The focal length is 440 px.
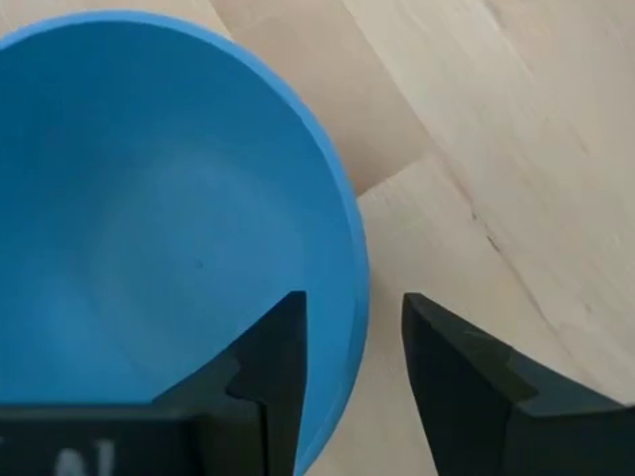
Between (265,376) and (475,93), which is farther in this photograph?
(475,93)

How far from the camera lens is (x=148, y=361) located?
171 millimetres

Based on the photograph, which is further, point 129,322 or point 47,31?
point 129,322

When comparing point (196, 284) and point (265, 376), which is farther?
point (196, 284)

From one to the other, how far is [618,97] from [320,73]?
4.51 inches

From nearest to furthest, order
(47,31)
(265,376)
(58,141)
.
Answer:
(265,376)
(47,31)
(58,141)

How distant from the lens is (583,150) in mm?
162

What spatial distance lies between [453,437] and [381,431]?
103mm

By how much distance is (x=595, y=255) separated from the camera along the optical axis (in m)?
0.160

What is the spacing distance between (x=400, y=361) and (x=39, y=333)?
5.35 inches

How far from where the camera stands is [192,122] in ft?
0.494

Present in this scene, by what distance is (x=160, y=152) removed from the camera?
0.162 meters

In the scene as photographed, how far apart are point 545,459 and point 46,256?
17.2 cm

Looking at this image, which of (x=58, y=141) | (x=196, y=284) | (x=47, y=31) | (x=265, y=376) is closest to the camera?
(x=265, y=376)

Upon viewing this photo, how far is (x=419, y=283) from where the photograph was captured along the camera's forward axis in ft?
0.556

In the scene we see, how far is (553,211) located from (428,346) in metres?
0.108

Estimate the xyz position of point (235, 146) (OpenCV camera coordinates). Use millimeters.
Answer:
(-29, -32, 153)

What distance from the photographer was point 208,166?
0.164 m

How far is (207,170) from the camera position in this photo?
6.48 inches

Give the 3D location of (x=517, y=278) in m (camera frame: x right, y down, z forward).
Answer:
(0.077, 0.015, 0.164)

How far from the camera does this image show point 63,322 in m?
0.165

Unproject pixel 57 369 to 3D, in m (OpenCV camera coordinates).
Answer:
(-0.095, 0.048, 0.158)
